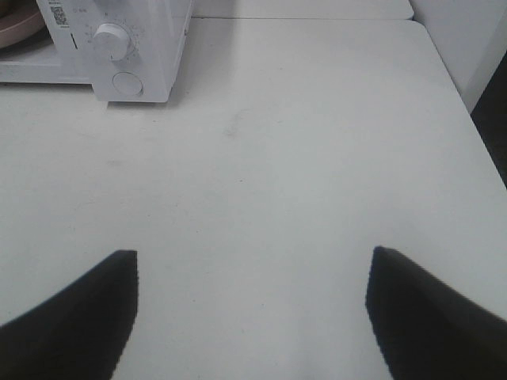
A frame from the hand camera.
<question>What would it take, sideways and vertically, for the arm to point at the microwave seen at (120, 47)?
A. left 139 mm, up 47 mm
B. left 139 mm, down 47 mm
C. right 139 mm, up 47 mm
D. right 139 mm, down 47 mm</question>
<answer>A</answer>
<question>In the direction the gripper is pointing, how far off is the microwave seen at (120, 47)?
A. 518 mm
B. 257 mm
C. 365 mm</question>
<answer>C</answer>
